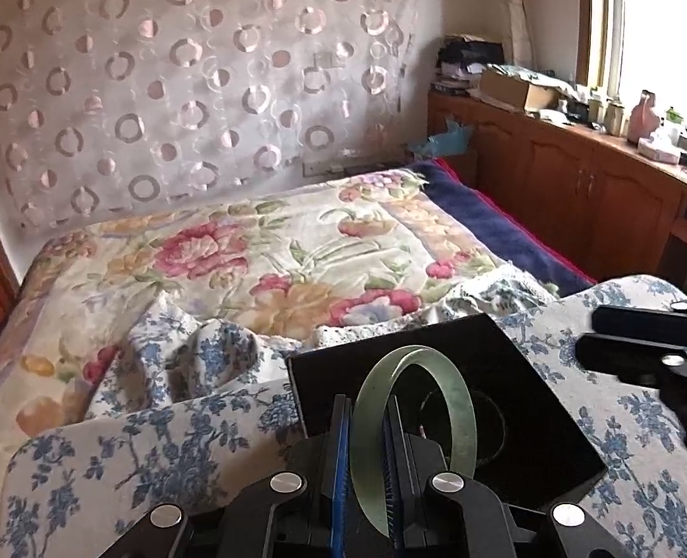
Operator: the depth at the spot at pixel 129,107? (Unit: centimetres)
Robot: 152.0 cm
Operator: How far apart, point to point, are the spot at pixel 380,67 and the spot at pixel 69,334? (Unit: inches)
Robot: 73.1 in
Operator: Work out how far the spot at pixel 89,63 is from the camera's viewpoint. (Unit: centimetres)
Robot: 132.0 cm
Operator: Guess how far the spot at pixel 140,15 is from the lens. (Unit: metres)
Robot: 1.307 m
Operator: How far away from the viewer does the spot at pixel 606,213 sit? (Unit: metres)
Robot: 1.185 m
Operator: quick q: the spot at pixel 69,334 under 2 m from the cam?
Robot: Yes
